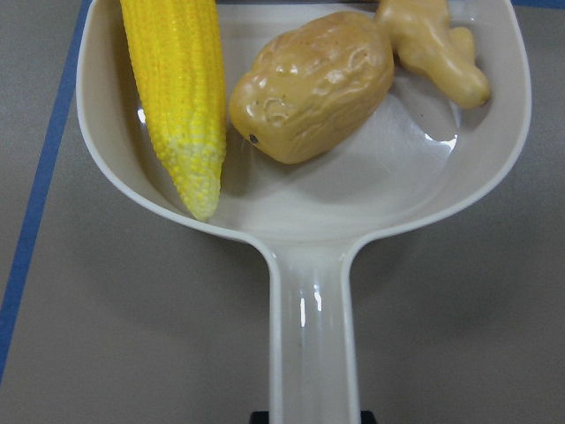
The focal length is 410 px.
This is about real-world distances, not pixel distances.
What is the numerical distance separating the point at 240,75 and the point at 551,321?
0.752ft

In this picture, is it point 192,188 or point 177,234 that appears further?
point 177,234

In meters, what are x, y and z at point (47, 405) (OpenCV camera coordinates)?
(-0.125, 0.101, 0.216)

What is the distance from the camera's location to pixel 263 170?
0.24m

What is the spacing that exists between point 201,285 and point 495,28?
219mm

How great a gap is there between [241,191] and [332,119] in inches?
2.57

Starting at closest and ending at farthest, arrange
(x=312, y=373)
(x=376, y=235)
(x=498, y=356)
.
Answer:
(x=312, y=373) → (x=376, y=235) → (x=498, y=356)

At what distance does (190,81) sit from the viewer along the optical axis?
0.21 m

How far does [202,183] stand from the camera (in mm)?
208

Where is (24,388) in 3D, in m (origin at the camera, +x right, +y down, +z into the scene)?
(-0.138, 0.093, 0.218)

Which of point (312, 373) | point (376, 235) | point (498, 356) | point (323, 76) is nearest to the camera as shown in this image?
point (312, 373)

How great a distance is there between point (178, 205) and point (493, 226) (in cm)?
18.2

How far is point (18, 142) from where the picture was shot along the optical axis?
25.4 centimetres

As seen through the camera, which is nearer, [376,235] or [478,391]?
[376,235]

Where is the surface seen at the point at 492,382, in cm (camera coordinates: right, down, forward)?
(11.3, 9.0, 22.1)

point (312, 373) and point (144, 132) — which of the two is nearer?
point (312, 373)

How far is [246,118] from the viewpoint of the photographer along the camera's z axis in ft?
0.68

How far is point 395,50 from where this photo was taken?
0.775 feet

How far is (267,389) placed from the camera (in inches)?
8.63

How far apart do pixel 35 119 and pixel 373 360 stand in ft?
0.82

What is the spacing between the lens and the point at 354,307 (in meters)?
0.23

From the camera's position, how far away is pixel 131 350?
0.22 metres

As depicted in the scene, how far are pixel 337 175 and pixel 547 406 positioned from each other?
0.17m
